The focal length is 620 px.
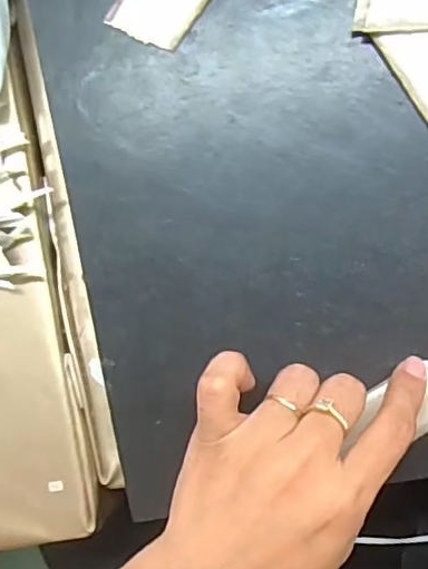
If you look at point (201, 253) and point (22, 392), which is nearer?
point (201, 253)

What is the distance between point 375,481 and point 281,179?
0.139 meters

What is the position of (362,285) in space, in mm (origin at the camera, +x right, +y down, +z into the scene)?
(69, 1, 284)

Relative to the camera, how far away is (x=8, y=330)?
33.0 cm

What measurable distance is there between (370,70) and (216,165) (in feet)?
0.262

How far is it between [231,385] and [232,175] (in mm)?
104

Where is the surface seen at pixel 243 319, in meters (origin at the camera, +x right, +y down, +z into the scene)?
(0.014, 0.017, 0.296)

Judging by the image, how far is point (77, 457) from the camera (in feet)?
1.067

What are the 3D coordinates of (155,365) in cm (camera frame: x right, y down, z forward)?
(-2.8, 3.9, 29.9)

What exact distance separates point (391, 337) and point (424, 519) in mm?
147

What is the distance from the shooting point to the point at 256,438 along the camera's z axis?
0.789ft

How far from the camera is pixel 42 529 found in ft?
1.073

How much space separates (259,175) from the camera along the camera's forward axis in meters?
0.290

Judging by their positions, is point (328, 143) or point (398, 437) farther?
point (328, 143)

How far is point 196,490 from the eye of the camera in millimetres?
242

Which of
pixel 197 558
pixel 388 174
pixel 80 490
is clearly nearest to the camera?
pixel 197 558

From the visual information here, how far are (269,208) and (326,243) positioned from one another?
3.0 cm

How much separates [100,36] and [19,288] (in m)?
0.126

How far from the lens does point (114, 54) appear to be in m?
0.302

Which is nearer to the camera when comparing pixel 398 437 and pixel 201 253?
pixel 398 437

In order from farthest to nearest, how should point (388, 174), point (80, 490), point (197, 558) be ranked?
point (80, 490) > point (388, 174) > point (197, 558)

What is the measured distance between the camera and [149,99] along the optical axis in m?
0.301

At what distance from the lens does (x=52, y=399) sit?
1.069 ft
